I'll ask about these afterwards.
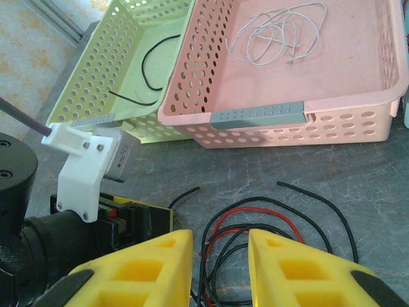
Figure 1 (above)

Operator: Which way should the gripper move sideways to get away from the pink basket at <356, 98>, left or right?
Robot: Left.
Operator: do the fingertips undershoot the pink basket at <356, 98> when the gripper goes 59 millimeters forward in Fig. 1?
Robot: Yes.
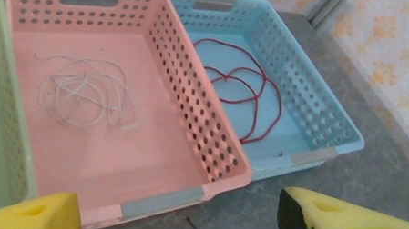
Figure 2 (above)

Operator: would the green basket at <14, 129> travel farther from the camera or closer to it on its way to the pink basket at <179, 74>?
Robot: Farther.
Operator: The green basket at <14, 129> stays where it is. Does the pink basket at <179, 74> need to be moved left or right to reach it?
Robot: Left.
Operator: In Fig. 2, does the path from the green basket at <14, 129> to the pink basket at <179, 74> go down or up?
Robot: Up.
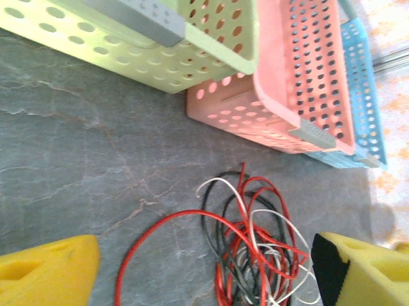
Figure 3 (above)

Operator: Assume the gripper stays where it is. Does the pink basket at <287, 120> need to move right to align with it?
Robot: No.
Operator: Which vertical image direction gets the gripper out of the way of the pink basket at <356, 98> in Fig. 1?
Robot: Down.
